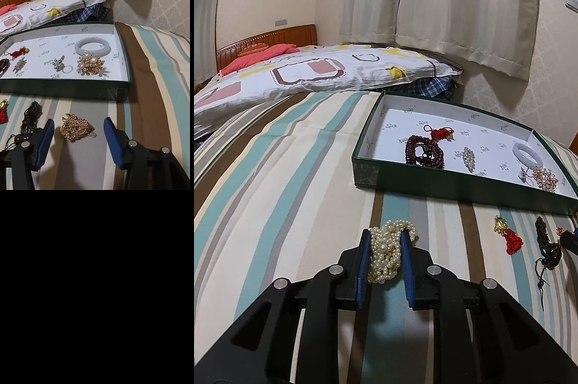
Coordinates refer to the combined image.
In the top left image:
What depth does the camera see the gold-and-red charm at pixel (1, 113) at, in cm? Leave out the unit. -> 12.5
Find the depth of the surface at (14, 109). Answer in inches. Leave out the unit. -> 5.4
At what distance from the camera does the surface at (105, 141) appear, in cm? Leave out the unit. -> 11.6
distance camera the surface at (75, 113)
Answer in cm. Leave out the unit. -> 13.7
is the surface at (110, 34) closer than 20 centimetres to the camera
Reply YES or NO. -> NO
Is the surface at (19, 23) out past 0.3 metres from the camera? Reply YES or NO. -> YES
